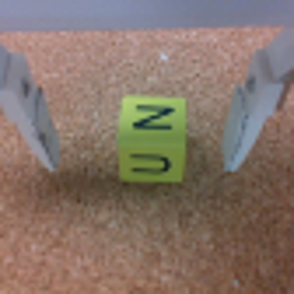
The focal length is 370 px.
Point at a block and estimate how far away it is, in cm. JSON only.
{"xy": [152, 138], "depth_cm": 18.1}
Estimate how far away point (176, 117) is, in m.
0.187
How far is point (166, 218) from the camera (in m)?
0.196
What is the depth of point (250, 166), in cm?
21.7
